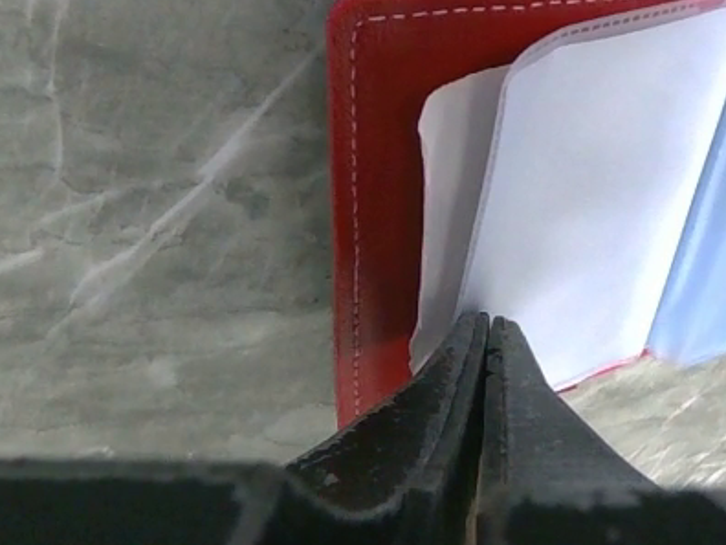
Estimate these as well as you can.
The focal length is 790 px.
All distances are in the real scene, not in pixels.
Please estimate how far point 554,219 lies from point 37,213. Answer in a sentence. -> It's about 0.085 meters.
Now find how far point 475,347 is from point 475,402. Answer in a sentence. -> It comes to 0.021 meters.
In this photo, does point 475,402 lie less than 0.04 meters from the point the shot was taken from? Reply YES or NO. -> NO
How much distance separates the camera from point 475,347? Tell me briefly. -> Approximately 0.122 meters.
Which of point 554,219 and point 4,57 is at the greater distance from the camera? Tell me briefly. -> Probably point 554,219.
